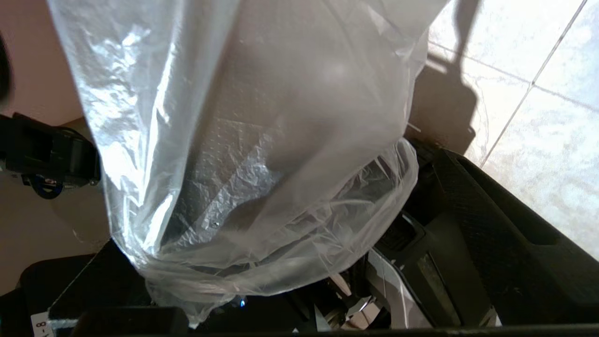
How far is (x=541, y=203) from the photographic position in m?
0.448

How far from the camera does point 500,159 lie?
468mm

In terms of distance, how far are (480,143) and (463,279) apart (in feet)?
0.700

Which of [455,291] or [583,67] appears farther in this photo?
[455,291]

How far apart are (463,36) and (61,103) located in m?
0.735

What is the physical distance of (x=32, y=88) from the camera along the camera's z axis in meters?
0.563

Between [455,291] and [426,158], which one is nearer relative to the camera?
[455,291]

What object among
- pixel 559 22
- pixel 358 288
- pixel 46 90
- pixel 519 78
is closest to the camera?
pixel 559 22

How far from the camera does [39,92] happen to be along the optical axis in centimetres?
57.2

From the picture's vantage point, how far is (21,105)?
56.8 cm

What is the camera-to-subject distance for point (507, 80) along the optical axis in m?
0.406

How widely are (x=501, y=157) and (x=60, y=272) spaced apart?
0.565 m

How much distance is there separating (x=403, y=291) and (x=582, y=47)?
348mm

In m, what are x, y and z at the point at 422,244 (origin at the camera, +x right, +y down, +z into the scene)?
(0.165, 0.103, 0.407)

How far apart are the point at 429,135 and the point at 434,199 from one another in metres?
0.119

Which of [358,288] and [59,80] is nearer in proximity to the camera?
[358,288]

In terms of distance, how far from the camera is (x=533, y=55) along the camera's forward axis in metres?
0.370

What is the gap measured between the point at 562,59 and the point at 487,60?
3.27 inches

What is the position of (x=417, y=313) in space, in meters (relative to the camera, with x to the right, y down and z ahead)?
(0.156, 0.195, 0.403)

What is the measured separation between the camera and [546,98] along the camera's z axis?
380mm

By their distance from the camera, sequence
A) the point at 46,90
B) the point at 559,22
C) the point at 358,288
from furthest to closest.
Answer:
the point at 46,90
the point at 358,288
the point at 559,22

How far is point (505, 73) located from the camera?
0.404 m

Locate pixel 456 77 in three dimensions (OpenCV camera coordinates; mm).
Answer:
(239, -139, 461)
